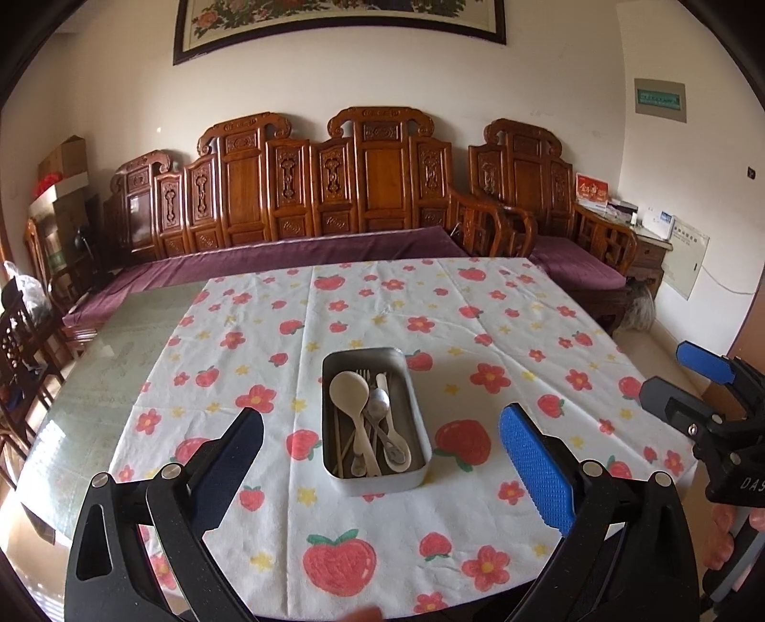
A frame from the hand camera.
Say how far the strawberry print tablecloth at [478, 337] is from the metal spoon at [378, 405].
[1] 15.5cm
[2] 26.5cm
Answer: 2
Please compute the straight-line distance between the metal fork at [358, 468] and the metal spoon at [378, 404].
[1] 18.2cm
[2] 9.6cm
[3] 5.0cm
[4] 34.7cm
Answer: 2
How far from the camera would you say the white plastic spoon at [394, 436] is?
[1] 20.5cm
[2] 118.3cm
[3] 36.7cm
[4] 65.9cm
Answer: 3
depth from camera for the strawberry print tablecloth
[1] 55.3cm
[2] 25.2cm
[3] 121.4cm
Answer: 1
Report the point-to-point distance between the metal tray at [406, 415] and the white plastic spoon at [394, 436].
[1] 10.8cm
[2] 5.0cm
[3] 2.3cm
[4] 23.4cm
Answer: 2
